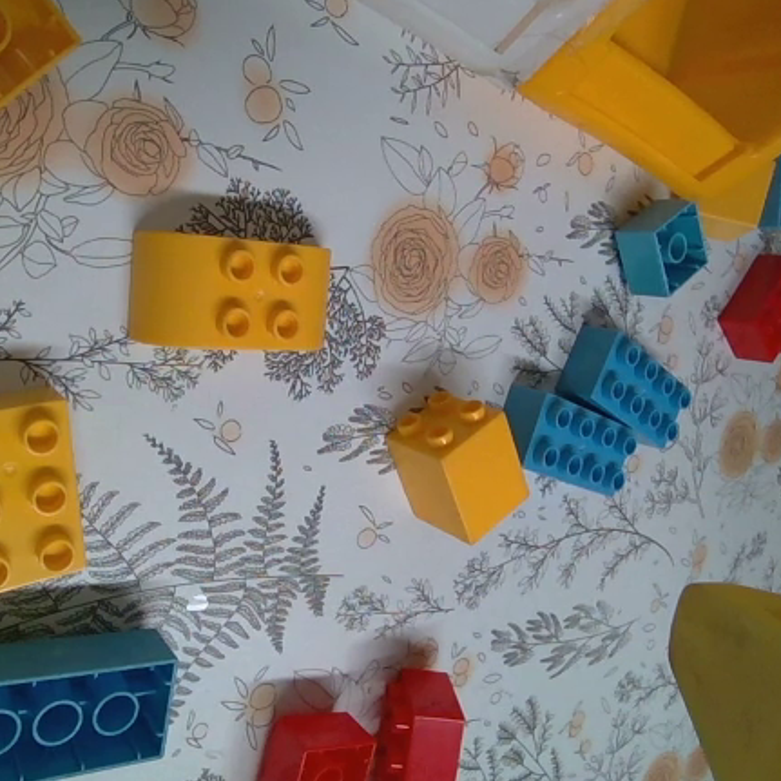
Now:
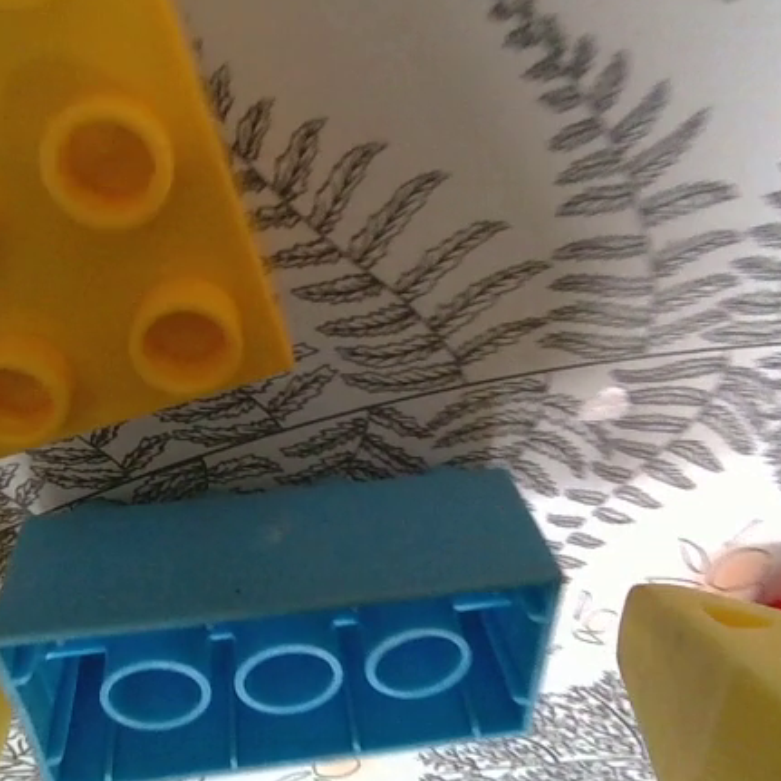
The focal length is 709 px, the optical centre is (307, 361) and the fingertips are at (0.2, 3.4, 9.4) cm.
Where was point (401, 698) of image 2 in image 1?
[106, 736]
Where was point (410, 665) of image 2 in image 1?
[112, 715]
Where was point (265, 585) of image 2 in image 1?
[56, 667]
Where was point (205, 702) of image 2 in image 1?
[16, 737]
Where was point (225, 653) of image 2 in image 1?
[32, 706]
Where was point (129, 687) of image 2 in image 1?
out of view
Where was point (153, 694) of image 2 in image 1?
out of view
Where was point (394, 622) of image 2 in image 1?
[108, 688]
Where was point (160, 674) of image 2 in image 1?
[0, 718]
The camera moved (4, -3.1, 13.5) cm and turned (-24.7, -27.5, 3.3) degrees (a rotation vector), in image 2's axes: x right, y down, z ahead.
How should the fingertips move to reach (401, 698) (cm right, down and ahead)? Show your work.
Match in image 1: (106, 736)
Lens distortion: small
Corrected for the turn = (106, 736) rotated by (24.7, 27.5, -3.3) degrees = (472, 394)
Parallax in y = 394 - 698 = -304 px
Pixels from centre = 394 - 361 = 33 px
Depth = (focal length * move down - pixels from centre * move ahead) / parallax = (709 * (-3.1) - 33 * 13.5) / (-304) = (-2197.9 - 445.5) / (-304) = -2643.4 / (-304) = 8.7 cm
Right of the camera = (x - centre x) * depth / focal length = (401 - 307) * 8.7 / 709 = 1.2 cm
Down from the camera = (y - centre y) * depth / focal length = (698 - 361) * 8.7 / 709 = 4.1 cm
Offset = (right, down, depth) - fingertips = (1.2, 4.1, 8.7) - (0.2, 3.4, 9.4) = (1.0, 0.7, -0.7) cm
If I closed now, would that point be between the fingertips? yes
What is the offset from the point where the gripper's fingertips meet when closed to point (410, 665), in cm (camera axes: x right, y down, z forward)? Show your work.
Match in image 1: (112, 715)
Lens distortion: small
Corrected for the turn = (112, 715) rotated by (24.7, 27.5, -3.3) degrees = (477, 378)
Parallax in y = 378 - 665 = -287 px
Pixels from centre = 378 - 361 = 17 px
Depth = (focal length * move down - pixels from centre * move ahead) / parallax = (709 * (-3.1) - 17 * 13.5) / (-287) = (-2197.9 - 229.5) / (-287) = -2427.4 / (-287) = 8.5 cm
Right of the camera = (x - centre x) * depth / focal length = (410 - 307) * 8.5 / 709 = 1.2 cm
Down from the camera = (y - centre y) * depth / focal length = (665 - 361) * 8.5 / 709 = 3.6 cm
Offset = (right, down, depth) - fingertips = (1.2, 3.6, 8.5) - (0.2, 3.4, 9.4) = (1.0, 0.2, -0.9) cm
If I closed now, would that point be between the fingertips? yes
